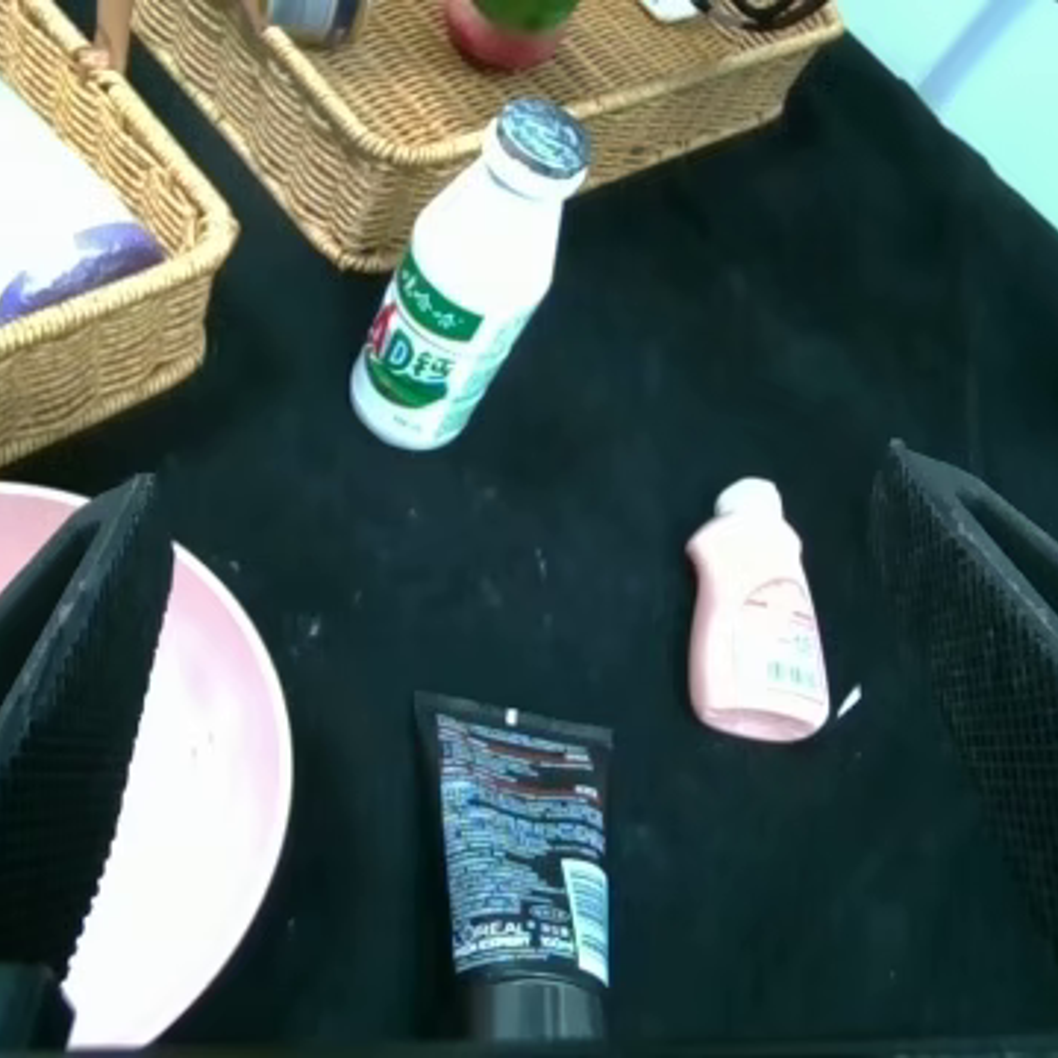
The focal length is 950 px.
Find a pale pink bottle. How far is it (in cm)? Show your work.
Location: (759, 671)
Edge pixels: (693, 616), (813, 605)
Size in pixels = √((813 - 693)² + (616 - 605)²) = 121 px
True size ≈ 4.9 cm
Distance = focal length × true size / size in pixels = 950 × 4.9 / 121 = 38.5 cm
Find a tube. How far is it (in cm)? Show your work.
Location: (515, 762)
Edge pixels: (448, 866), (603, 866)
Size in pixels = 603 - 448 = 155 px
True size ≈ 5.0 cm
Distance = focal length × true size / size in pixels = 950 × 5.0 / 155 = 30.6 cm
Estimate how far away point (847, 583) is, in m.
0.43
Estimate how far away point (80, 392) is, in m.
0.32
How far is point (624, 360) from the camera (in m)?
0.46
